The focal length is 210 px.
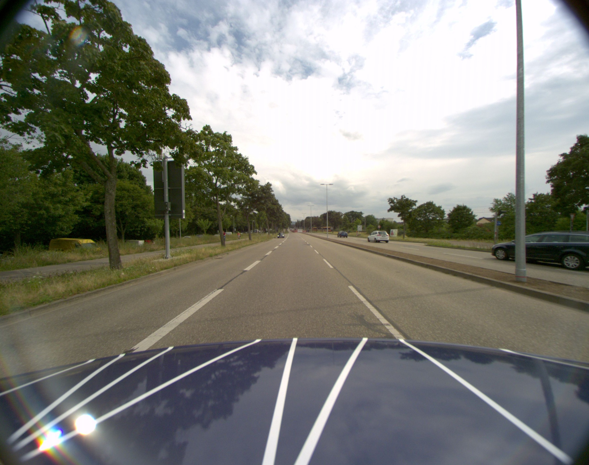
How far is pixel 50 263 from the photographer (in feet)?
34.2

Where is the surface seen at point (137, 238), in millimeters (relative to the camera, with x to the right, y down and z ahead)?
(-32145, 813, 41975)

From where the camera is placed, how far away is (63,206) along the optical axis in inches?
853

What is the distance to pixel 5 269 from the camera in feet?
29.1

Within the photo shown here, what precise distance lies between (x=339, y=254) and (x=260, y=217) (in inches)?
1221

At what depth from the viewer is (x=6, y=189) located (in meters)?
10.8

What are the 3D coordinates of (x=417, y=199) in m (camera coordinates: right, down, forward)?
(21.56, -6.32, 36.58)

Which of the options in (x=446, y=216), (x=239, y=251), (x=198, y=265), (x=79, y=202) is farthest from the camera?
(x=446, y=216)

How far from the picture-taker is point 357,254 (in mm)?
12912

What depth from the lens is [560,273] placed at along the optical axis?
24.1ft

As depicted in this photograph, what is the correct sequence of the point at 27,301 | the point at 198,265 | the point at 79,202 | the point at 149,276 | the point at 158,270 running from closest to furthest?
the point at 27,301
the point at 149,276
the point at 158,270
the point at 198,265
the point at 79,202

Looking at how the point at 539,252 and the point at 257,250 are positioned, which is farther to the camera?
the point at 257,250

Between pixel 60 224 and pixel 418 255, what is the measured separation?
32.0 m

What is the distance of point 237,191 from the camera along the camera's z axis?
22808mm

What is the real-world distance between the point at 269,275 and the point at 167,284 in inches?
142

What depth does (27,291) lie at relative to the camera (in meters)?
5.52

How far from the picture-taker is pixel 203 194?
20.5 meters

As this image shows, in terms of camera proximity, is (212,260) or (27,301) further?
(212,260)

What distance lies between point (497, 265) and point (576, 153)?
71.4ft

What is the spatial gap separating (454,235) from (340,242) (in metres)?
50.2

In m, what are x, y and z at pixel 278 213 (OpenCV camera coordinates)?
(-4.91, -6.00, 57.61)

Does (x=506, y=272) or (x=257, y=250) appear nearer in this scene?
(x=506, y=272)

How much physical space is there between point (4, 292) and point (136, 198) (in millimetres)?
33207
